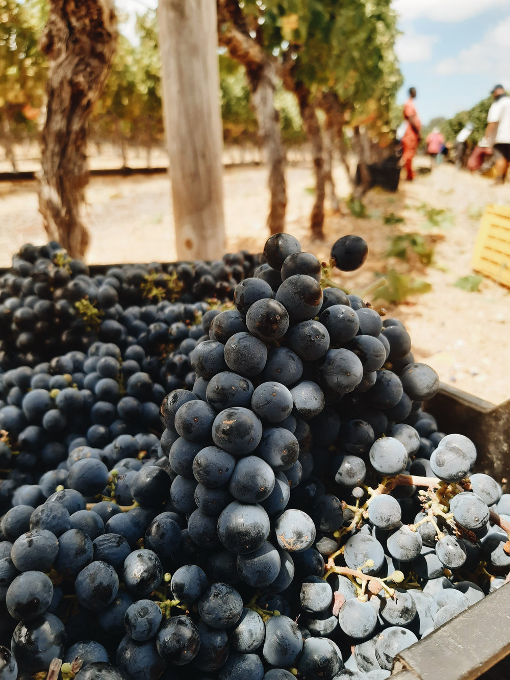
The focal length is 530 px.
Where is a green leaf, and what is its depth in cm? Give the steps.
Pixel: (401, 287)
Edges: (375, 292), (430, 284)
Apparent size = √((430 - 375)² + (292 - 284)²) = 56 px
True size ≈ 12.0 cm
Distance from the camera = focal length · true size / apparent size = 530 · 12.0 / 56 = 113.6 cm
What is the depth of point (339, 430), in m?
0.417
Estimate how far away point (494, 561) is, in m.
0.407
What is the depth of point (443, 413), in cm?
49.8
